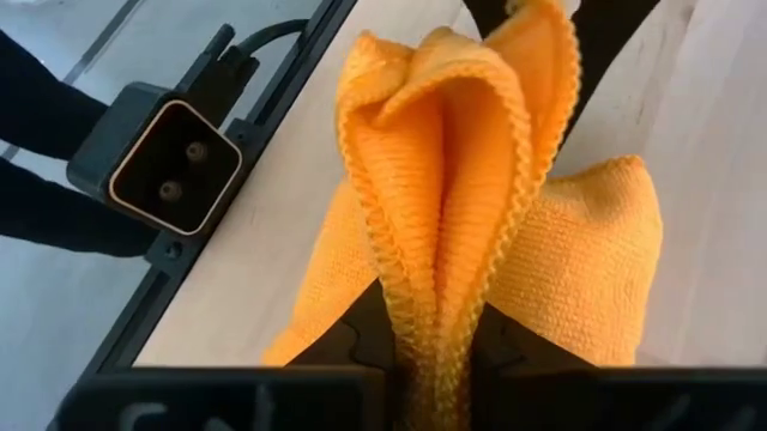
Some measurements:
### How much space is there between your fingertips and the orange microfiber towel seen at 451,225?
38 mm.

